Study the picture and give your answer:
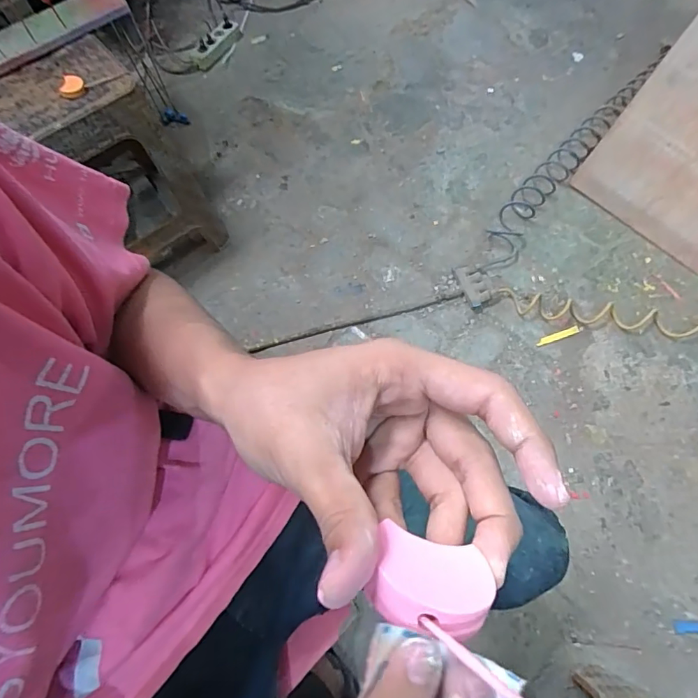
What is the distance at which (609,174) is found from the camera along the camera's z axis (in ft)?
4.063

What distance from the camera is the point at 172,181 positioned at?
1.036m

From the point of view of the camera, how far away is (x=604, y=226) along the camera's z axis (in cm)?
127.1

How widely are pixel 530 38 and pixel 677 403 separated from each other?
4.168 feet

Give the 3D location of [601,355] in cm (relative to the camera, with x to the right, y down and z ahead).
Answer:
(61.7, 1.6, 114.9)

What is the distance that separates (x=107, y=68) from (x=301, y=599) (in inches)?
38.39

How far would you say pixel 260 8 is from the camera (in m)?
1.712

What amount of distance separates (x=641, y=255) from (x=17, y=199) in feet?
4.556

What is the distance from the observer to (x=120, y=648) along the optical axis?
13.02 inches

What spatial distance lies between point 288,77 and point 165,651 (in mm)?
1622

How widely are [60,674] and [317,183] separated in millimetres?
1261

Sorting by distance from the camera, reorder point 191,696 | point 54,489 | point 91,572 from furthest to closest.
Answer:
1. point 191,696
2. point 91,572
3. point 54,489

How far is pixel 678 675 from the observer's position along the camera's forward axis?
898mm

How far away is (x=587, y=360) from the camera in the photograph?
45.25 inches

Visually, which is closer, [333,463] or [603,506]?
[333,463]

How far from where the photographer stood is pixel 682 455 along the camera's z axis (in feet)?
3.480

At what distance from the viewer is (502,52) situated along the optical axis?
1.532 meters

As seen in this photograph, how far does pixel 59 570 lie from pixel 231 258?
1.115 meters

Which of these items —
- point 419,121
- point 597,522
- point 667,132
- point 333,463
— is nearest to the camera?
point 333,463

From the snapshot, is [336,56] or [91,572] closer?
[91,572]

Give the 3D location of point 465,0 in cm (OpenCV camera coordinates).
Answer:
(42.7, -127.4, 171.6)

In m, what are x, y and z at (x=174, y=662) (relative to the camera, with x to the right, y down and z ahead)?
(-0.137, 0.244, 0.367)

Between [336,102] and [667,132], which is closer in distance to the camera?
[667,132]
